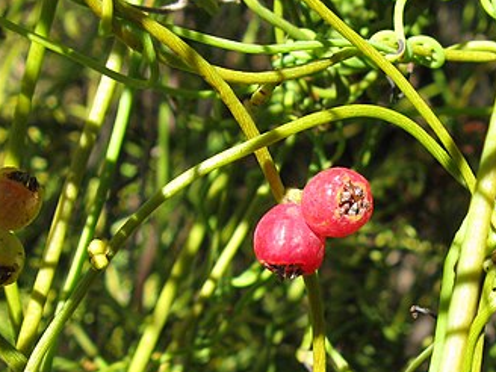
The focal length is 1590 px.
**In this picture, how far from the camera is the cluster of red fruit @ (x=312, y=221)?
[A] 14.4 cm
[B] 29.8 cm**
A

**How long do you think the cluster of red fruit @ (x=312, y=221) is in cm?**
1.2 cm

